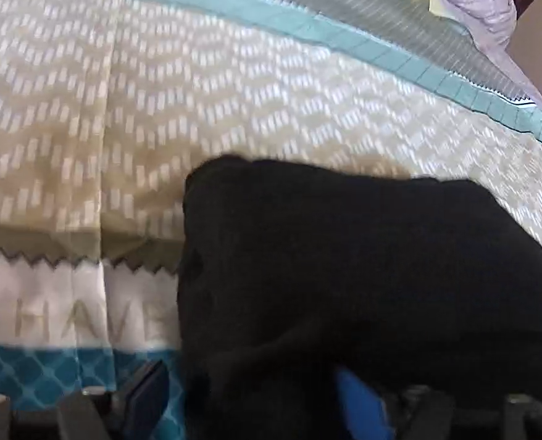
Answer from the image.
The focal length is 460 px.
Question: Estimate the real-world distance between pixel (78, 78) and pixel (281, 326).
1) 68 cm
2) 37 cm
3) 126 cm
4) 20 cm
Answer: 4) 20 cm

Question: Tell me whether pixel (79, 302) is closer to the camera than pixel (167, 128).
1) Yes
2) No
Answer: 1) Yes

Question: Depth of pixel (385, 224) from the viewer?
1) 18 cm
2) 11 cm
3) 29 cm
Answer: 1) 18 cm

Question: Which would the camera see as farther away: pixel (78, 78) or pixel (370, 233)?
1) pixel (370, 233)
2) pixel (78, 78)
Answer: 2) pixel (78, 78)

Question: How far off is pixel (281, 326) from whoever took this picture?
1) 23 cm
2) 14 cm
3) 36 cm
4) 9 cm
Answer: 2) 14 cm

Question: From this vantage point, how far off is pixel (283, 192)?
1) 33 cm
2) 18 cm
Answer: 2) 18 cm

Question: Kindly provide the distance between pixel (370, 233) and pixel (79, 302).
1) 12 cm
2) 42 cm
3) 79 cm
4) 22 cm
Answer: 1) 12 cm

